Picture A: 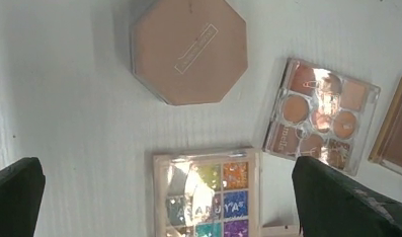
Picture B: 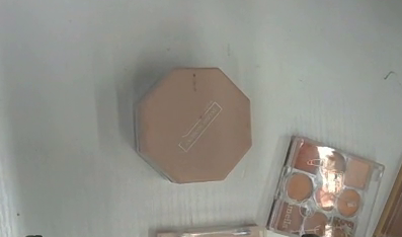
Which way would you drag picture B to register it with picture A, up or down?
up
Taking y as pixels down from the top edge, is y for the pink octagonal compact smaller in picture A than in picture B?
yes
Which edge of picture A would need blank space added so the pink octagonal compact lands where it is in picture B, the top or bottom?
top
